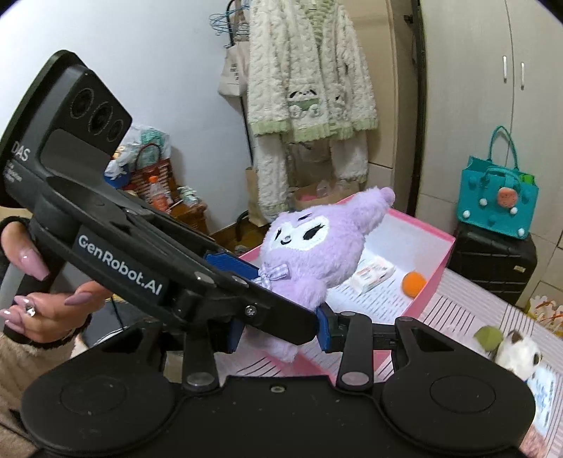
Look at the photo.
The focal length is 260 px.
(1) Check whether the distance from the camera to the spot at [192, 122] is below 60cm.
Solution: No.
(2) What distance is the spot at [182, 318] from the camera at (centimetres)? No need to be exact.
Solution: ~7cm.
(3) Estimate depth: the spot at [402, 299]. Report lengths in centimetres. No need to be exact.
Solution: ~37cm.
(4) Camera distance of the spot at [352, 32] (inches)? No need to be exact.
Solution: ~30in.
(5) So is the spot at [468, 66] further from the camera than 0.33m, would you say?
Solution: Yes.
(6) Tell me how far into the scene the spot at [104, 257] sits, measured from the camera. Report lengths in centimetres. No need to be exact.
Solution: ~6cm.
